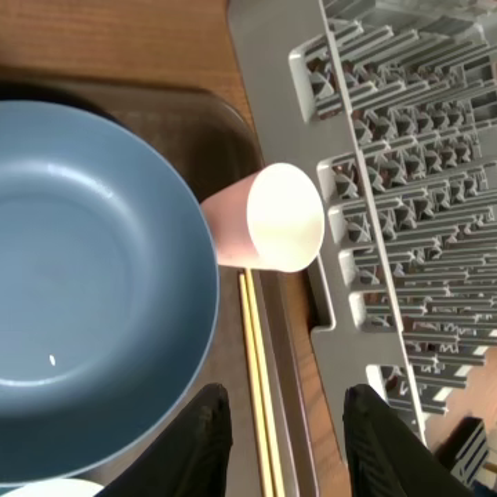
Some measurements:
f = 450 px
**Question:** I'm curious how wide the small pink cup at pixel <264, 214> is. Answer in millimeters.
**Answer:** 86 millimeters

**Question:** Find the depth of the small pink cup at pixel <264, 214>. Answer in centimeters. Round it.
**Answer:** 32 centimeters

